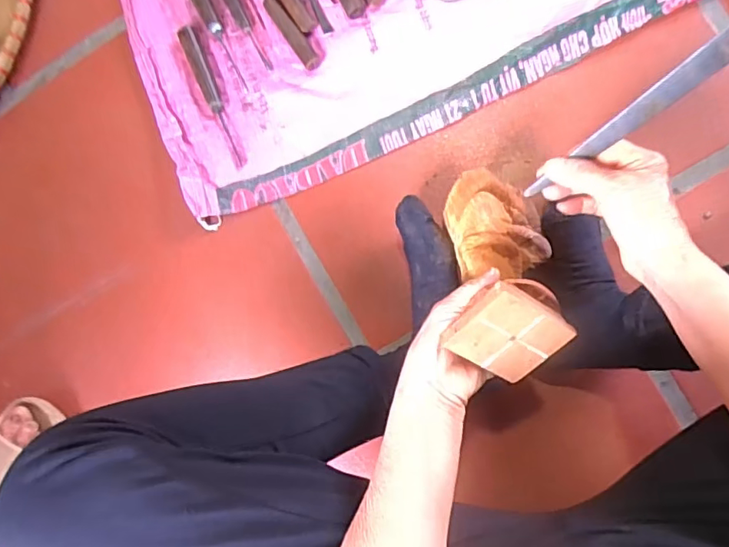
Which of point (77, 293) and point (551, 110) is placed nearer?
point (551, 110)

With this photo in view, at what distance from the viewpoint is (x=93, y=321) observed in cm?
64.3

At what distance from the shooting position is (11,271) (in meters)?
0.658

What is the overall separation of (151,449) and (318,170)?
353 mm

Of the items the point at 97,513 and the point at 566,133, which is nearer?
the point at 97,513

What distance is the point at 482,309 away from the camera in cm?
40.4

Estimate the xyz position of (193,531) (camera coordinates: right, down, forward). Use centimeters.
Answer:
(-11.5, 17.3, 36.3)

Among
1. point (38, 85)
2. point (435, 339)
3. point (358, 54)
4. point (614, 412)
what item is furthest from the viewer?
point (38, 85)

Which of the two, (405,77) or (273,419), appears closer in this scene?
(273,419)

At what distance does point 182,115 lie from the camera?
2.059 ft

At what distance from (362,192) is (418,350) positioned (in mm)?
237

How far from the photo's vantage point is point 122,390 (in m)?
0.629

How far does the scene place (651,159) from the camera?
401mm

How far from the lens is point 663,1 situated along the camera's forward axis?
554 mm

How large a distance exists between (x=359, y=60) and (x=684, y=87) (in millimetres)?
346

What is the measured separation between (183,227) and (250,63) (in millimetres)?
206

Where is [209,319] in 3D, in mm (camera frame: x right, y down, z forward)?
(-180, 54, 627)

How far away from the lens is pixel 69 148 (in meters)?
0.664

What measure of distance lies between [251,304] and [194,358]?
89 mm

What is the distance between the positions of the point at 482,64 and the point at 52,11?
53.1 cm

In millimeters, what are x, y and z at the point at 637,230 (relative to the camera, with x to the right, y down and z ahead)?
(198, -31, 385)

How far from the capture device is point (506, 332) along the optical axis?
1.358ft

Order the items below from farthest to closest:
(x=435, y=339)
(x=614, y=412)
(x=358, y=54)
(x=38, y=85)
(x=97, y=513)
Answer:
(x=38, y=85) → (x=358, y=54) → (x=614, y=412) → (x=435, y=339) → (x=97, y=513)
